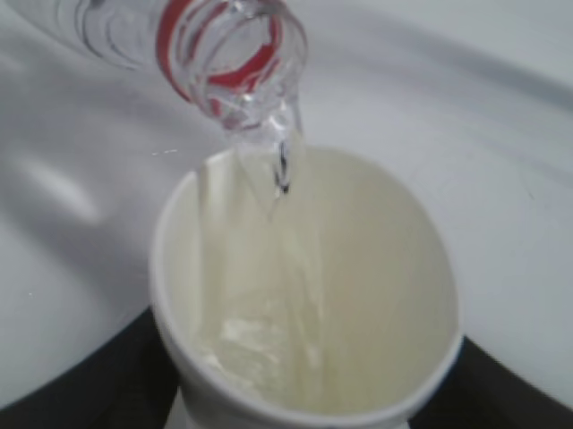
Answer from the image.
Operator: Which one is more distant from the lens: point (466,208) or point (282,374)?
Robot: Farther: point (466,208)
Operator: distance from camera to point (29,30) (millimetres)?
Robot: It's 275 millimeters away.
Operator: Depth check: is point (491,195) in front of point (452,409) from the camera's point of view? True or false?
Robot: false
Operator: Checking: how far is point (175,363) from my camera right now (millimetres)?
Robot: Depth: 107 millimeters.
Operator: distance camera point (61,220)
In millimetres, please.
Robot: It's roughly 195 millimeters from the lens.
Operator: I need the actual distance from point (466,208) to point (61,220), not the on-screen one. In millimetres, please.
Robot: That's roughly 207 millimeters.
